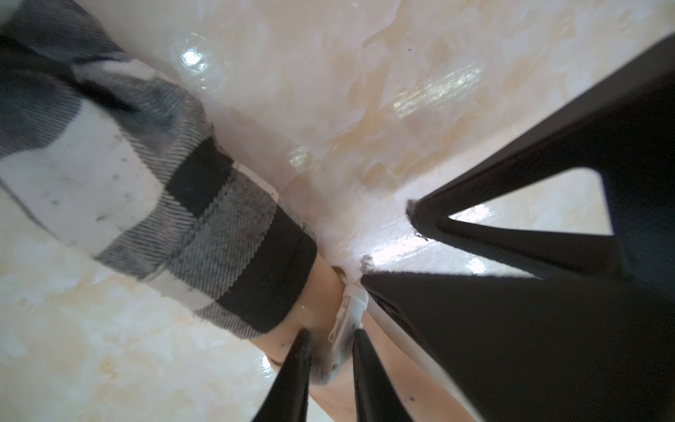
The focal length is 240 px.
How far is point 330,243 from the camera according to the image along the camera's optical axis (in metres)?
0.13

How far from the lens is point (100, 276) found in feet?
0.44

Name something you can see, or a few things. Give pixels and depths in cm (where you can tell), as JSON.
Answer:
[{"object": "plaid sleeve cuff", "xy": [233, 234]}, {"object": "watch", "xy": [345, 318], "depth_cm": 10.3}]

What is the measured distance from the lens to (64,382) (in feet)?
0.49

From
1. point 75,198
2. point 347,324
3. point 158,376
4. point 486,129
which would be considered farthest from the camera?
point 158,376

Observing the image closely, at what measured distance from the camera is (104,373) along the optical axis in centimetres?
15.0

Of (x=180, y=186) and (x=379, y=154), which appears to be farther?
(x=379, y=154)

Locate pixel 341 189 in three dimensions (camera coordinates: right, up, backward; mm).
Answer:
(3, 10, -127)

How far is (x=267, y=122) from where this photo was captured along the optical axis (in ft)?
0.39

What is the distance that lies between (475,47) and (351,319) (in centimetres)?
13.3

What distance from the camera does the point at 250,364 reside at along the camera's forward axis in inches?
5.96

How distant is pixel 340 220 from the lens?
131 mm

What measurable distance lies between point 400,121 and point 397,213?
45 mm

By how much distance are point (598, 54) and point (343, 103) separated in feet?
0.42

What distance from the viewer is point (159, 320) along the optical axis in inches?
5.58

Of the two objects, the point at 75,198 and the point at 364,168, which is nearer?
the point at 75,198

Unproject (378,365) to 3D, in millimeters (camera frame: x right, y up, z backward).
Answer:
(14, -46, -73)

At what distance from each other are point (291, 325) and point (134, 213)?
0.222 feet
